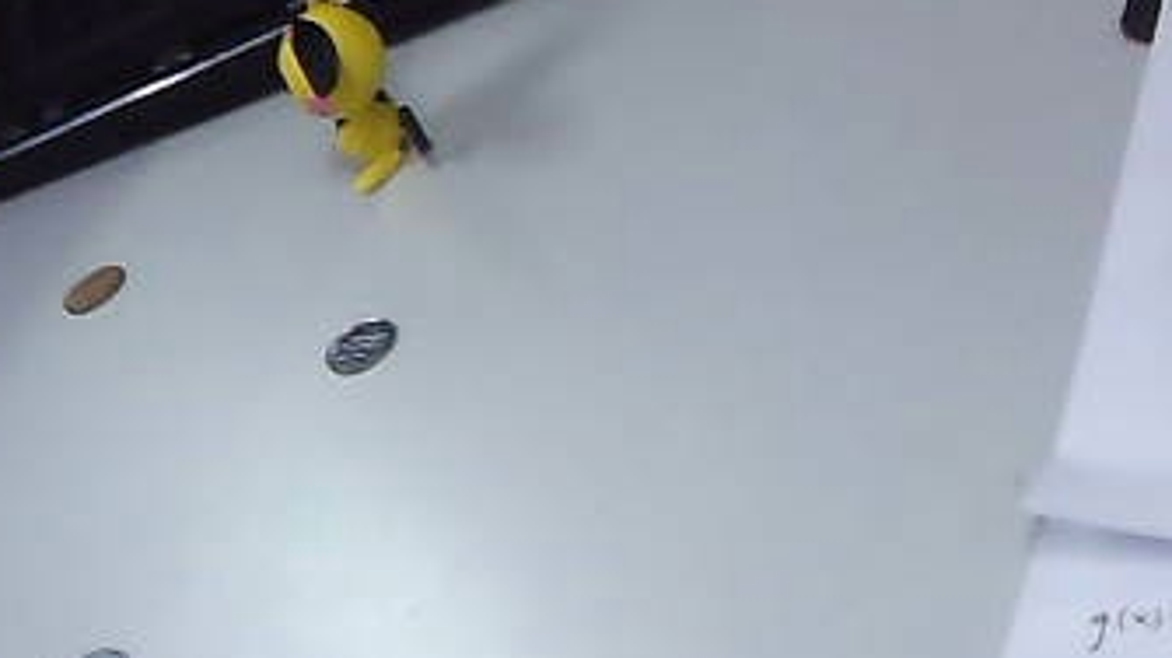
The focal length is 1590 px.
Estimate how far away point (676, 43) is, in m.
0.433
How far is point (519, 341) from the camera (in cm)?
36.4
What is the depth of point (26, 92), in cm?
54.3
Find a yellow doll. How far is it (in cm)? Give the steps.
Position in the image: (327, 50)
Opposite edges: (300, 9), (401, 161)
Size in pixels = sqrt((401 - 300)**2 + (161 - 9)**2) = 182 px
Actual size ~ 5.3 cm
Distance from the camera = focal length * actual size / size in pixels = 1590 * 5.3 / 182 = 46.3 cm
